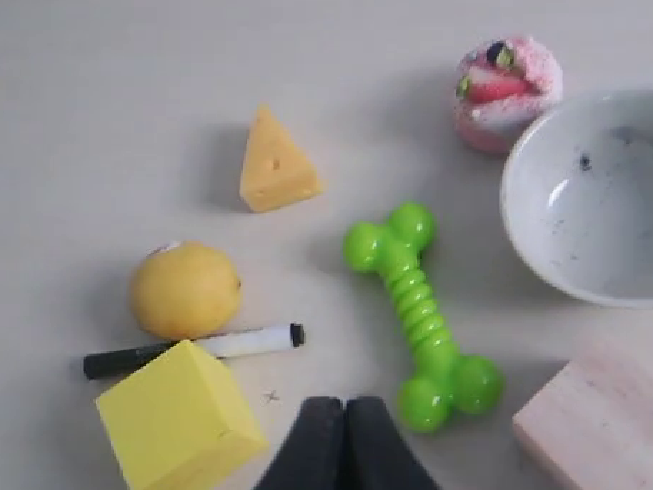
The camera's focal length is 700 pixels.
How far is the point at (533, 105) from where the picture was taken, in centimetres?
41.9cm or so.
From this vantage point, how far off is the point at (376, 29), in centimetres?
Around 53.0cm.
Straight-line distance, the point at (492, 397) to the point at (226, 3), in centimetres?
Around 38.7cm.
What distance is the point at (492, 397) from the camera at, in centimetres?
About 37.5cm from the camera.
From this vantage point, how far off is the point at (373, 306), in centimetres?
It's roughly 44.0cm from the lens.
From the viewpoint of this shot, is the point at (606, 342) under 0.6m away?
Yes
